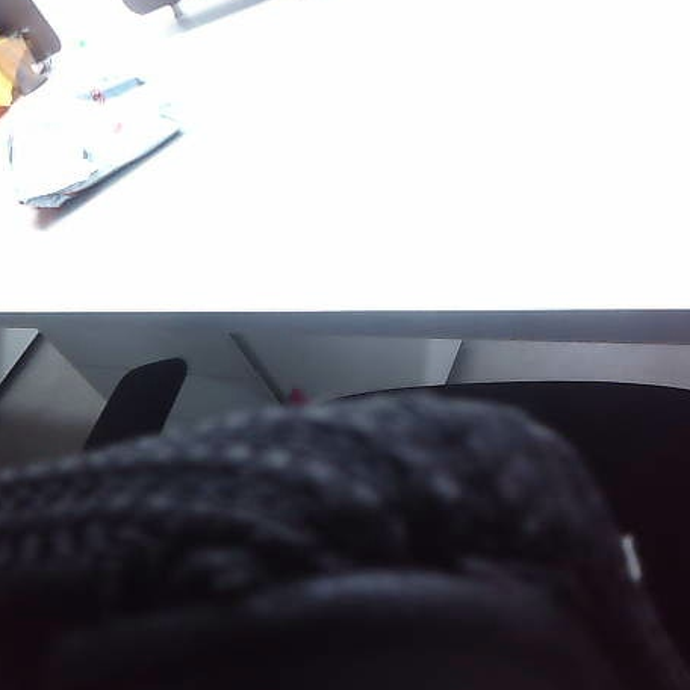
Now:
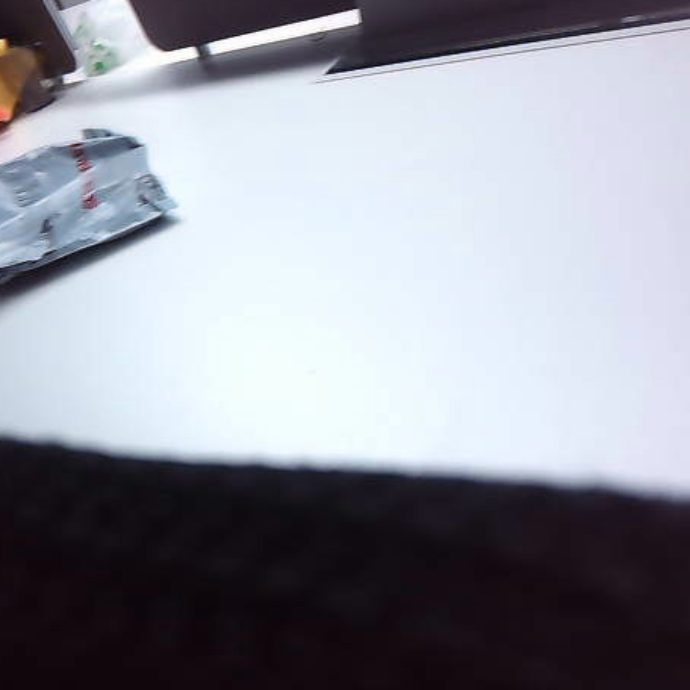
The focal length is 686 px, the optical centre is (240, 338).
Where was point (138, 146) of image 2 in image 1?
[144, 82]
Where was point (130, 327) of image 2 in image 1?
[177, 202]
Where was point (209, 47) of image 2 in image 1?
[181, 4]
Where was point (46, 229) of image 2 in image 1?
[86, 156]
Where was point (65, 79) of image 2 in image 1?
[53, 60]
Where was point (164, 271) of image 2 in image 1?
[192, 163]
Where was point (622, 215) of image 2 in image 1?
[529, 36]
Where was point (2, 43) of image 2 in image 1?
out of view
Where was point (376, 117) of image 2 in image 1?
[339, 22]
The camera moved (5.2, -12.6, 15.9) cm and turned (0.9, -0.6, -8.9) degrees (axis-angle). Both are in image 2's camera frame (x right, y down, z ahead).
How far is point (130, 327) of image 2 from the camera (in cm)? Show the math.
Same point in image 1: (177, 202)
Lens distortion: small
Corrected for the turn = (177, 202) rotated by (-0.9, 0.6, 8.9) degrees = (205, 206)
Parallax in y = 206 - 327 = -121 px
Pixels from centre = 206 - 338 = -132 px
Depth = (focal length × move down - pixels from centre × move ahead) / parallax = (686 × (-12.6) - (-132) × 15.9) / (-121) = (-8643.6 - (-2098.8)) / (-121) = -6544.8 / (-121) = 54.1 cm
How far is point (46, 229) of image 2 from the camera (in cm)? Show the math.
Same point in image 1: (86, 156)
Lens distortion: small
Corrected for the turn = (86, 156) rotated by (-0.9, 0.6, 8.9) degrees = (123, 147)
Parallax in y = 147 - 229 = -82 px
Pixels from centre = 147 - 338 = -191 px
Depth = (focal length × move down - pixels from centre × move ahead) / parallax = (686 × (-12.6) - (-191) × 15.9) / (-82) = (-8643.6 - (-3036.9)) / (-82) = -5606.7 / (-82) = 68.4 cm
